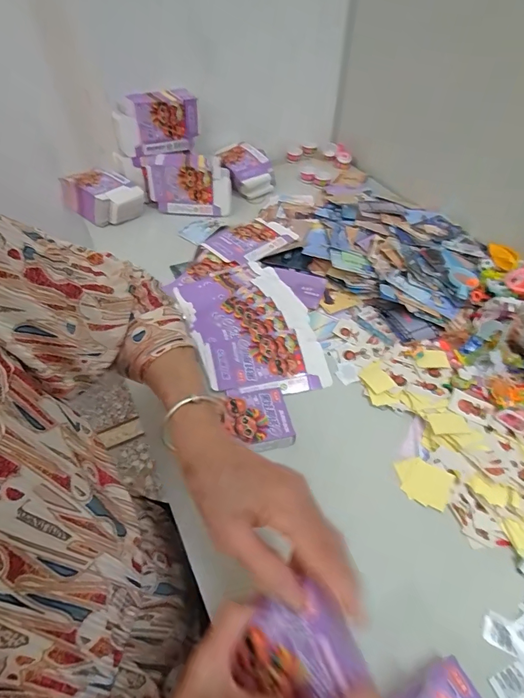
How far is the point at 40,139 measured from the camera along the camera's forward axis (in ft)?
2.923

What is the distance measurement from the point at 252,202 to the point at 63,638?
0.740 m

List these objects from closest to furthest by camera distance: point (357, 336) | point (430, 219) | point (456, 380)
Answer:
point (456, 380) < point (357, 336) < point (430, 219)

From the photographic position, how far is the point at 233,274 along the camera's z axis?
57.5 centimetres

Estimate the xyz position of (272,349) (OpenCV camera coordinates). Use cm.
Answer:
(1.3, 0.0, 49.9)

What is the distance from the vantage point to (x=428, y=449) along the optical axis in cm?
42.5

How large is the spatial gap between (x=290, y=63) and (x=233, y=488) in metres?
0.817

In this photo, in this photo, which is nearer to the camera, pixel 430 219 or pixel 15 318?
pixel 15 318

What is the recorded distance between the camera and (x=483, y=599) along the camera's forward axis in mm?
341

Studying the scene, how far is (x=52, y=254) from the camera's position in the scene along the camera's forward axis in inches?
10.92

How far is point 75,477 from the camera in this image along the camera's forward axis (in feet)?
0.852

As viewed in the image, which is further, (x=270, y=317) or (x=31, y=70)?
(x=31, y=70)

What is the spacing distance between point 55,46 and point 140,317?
2.571 ft

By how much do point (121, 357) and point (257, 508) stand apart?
18.8 centimetres

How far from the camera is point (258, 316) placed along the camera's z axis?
0.519 metres

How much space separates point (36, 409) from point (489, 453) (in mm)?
417

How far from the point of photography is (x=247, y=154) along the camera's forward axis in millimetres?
802

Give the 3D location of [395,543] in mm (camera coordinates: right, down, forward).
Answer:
(127, 187, 375)

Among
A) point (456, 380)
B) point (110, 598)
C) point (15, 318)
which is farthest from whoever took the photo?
point (456, 380)

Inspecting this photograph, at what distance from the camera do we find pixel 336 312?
0.567 meters

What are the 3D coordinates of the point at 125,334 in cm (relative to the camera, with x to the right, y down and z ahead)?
(-11.9, -1.3, 34.2)

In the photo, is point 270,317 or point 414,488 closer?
point 414,488

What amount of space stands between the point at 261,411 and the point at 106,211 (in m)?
0.495
